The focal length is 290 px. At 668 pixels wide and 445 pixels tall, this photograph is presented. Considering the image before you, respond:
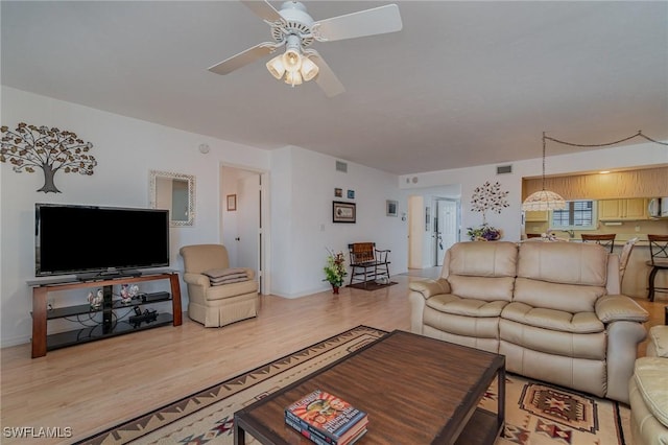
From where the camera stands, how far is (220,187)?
454 cm

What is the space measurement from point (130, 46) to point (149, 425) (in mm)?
2585

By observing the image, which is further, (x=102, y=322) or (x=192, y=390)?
(x=102, y=322)

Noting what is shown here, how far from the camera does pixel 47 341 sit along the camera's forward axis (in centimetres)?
283

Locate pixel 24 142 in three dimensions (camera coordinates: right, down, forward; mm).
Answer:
(-3123, -806, 2961)

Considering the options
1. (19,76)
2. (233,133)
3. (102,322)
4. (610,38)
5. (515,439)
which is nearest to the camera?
(515,439)

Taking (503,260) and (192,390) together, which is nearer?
(192,390)

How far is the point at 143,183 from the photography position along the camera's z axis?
3.76 metres

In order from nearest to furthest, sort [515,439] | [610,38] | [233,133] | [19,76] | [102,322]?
[515,439] → [610,38] → [19,76] → [102,322] → [233,133]

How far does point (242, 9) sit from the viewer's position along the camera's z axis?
1798mm

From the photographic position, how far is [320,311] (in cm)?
408

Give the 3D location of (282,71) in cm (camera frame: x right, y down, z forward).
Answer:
(-31, -90, 174)

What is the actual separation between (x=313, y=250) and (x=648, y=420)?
4.39 m

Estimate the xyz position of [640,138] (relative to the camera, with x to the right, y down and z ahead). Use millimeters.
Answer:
(4535, -1244, 4344)

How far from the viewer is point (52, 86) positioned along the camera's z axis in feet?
9.30

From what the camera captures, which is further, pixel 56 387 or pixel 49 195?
pixel 49 195

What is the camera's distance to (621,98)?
9.95 ft

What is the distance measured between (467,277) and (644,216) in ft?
16.9

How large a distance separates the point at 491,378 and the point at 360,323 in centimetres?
219

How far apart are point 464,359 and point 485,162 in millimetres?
5294

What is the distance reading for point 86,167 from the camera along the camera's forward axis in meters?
3.32

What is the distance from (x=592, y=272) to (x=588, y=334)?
0.76 metres

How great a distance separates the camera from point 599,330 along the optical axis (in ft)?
6.66
